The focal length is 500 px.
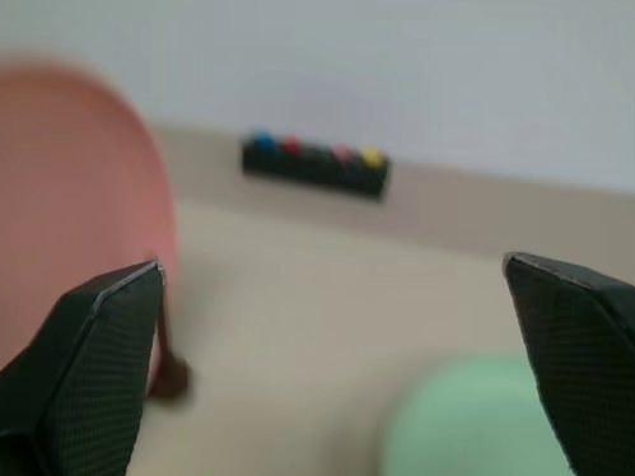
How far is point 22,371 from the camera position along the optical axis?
5.9 cm

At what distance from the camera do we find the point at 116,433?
74 millimetres

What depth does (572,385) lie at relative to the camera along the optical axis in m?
0.082

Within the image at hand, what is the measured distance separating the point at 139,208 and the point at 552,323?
231 millimetres

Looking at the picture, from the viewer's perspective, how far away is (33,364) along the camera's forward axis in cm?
6.0

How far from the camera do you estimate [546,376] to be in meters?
0.090

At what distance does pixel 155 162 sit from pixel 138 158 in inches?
0.53

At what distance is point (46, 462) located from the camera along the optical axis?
0.056m

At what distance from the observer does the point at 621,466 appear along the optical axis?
0.232 feet

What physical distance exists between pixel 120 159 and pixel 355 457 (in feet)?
0.666

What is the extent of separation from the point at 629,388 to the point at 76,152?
0.726 feet

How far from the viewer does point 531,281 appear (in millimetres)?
94

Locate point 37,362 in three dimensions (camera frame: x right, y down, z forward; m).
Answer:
(-0.035, 0.016, 0.060)

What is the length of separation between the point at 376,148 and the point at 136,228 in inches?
18.03

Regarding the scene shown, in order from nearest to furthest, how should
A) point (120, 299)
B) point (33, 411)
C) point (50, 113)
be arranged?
1. point (33, 411)
2. point (120, 299)
3. point (50, 113)

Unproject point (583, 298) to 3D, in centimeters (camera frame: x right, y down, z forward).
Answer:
(4.0, 0.9, 7.7)

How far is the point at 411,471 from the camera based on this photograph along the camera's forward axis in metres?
0.263

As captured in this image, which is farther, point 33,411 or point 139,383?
point 139,383

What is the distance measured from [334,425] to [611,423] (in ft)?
0.792

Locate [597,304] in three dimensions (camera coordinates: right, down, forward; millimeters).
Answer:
(40, 10, 74)

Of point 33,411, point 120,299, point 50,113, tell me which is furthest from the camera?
point 50,113
